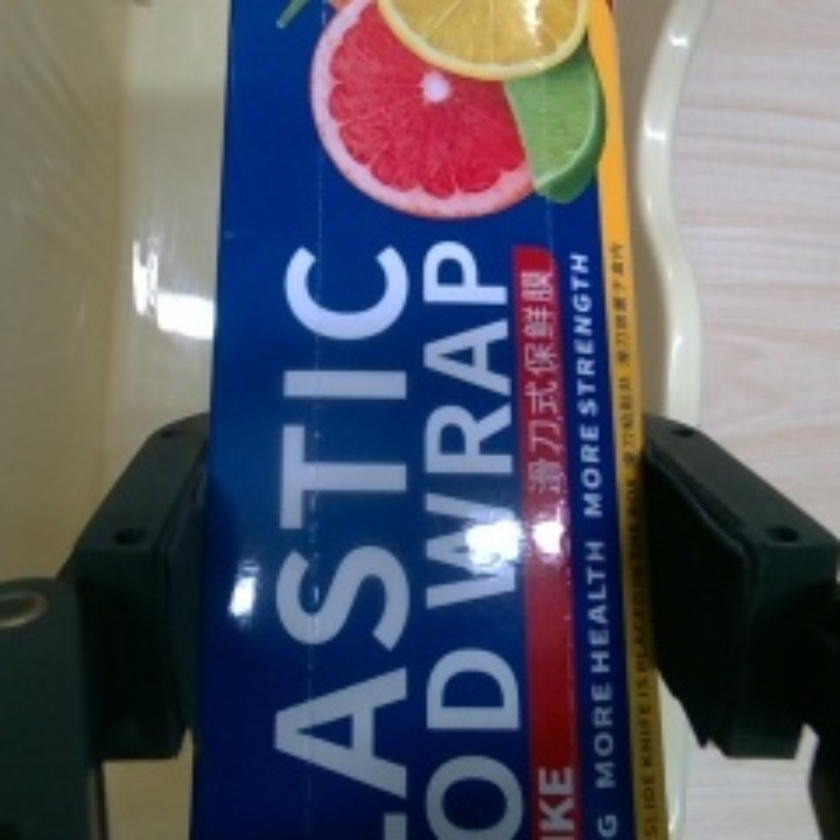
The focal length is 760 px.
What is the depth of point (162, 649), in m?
0.072
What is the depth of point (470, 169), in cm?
9.7
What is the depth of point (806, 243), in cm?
34.9
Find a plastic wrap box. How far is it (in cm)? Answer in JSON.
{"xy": [418, 470], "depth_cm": 8.9}
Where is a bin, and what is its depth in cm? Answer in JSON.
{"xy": [40, 313], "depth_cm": 20.4}
